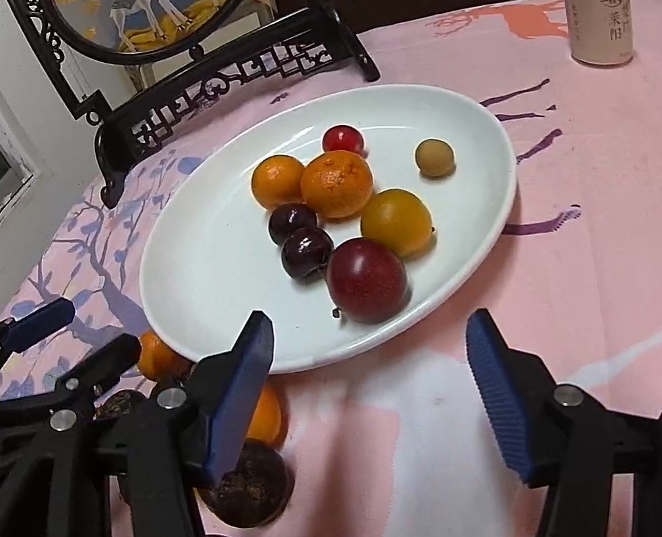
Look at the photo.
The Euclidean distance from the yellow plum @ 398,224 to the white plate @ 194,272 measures 15.4 centimetres.
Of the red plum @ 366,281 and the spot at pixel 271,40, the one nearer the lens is the red plum @ 366,281.
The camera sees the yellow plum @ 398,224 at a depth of 19.8 centimetres.
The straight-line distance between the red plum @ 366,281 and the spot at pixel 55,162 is 140.1 centimetres.
